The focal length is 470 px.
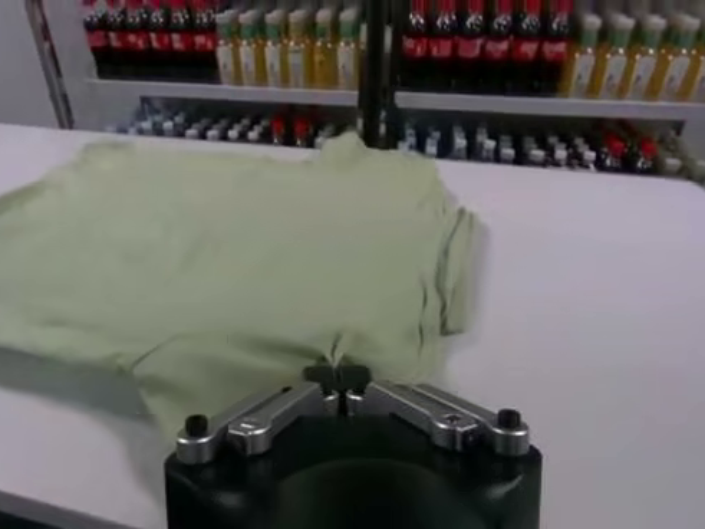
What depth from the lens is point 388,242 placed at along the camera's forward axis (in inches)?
19.27

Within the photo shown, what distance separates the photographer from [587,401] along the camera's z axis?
335 mm

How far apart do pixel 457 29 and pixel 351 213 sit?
994 mm

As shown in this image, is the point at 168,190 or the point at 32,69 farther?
the point at 32,69

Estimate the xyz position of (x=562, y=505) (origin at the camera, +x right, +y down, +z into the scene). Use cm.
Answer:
(11.8, 13.6, 27.1)

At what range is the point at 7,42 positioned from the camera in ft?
6.694

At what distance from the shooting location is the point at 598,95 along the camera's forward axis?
1306 mm

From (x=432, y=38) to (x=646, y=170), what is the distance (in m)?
0.710

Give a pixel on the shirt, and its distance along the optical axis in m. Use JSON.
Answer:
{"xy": [206, 258], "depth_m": 0.457}

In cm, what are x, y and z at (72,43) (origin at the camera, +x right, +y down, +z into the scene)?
(-87.2, -68.5, 140.3)

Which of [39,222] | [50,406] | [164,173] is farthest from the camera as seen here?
[164,173]

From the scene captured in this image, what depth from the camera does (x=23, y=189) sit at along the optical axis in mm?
553

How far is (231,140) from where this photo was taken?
1.506 metres

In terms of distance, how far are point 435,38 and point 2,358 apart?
1282 mm

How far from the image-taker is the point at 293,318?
38.6 cm

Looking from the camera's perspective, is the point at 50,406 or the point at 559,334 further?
the point at 559,334

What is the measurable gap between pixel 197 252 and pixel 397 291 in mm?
203

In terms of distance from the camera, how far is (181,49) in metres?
1.395
